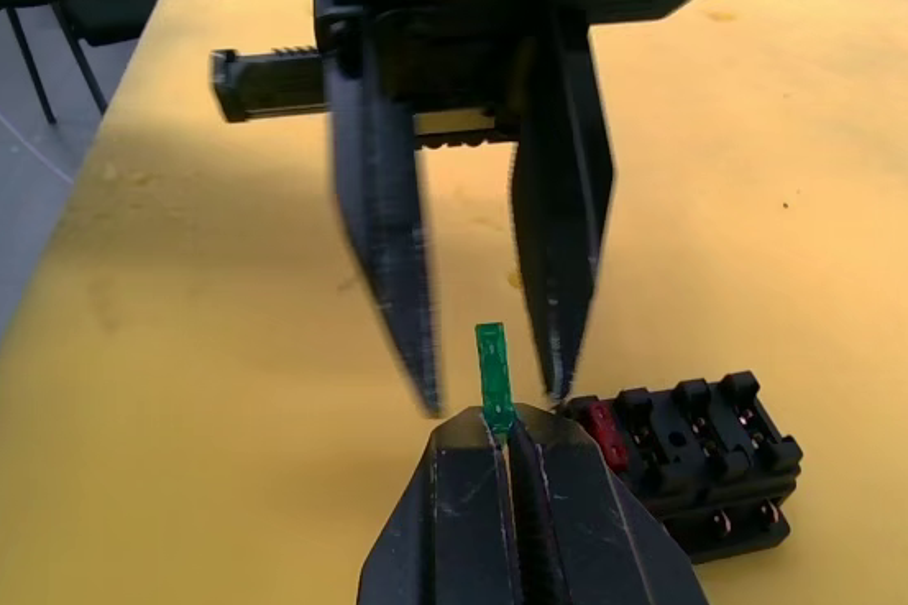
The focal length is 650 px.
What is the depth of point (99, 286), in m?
0.235
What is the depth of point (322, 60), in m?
0.125
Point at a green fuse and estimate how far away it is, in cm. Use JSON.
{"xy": [498, 410], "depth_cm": 9.7}
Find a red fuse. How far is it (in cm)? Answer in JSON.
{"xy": [596, 411], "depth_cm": 17.3}
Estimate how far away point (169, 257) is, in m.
0.246
